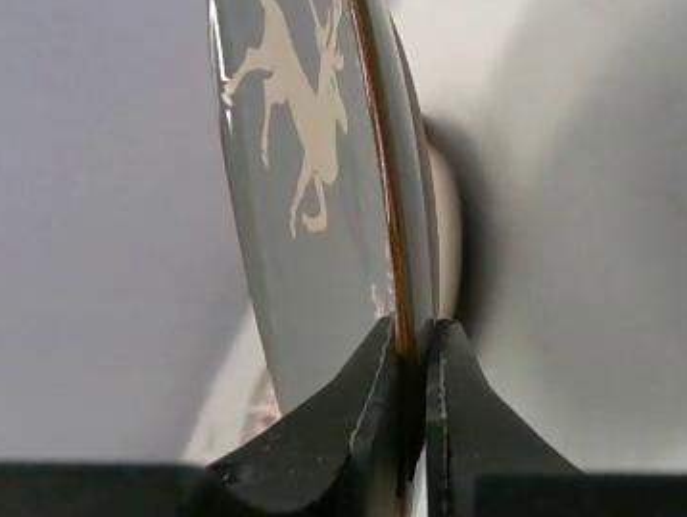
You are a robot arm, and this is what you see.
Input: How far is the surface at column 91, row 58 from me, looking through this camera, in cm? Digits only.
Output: 61.3
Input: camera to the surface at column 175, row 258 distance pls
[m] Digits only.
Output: 0.800
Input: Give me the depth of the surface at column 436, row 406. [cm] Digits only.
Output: 9.9
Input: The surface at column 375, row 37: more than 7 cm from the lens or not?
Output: yes
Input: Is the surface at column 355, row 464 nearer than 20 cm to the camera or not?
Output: yes
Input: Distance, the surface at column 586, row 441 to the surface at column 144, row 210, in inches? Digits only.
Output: 21.7
